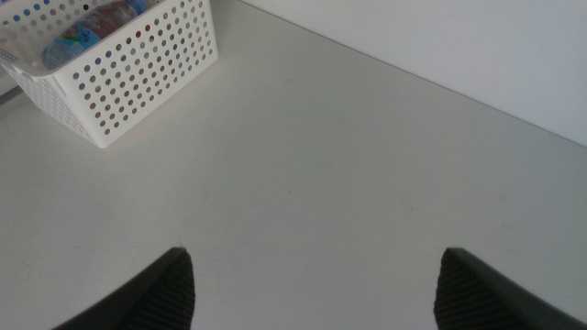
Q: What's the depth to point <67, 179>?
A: 21.5 inches
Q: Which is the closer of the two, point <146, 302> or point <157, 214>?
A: Point <146, 302>
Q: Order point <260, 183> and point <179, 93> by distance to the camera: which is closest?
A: Point <260, 183>
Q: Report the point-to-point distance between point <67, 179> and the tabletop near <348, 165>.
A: 14.5 inches
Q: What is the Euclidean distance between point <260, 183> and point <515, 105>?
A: 14.0 inches
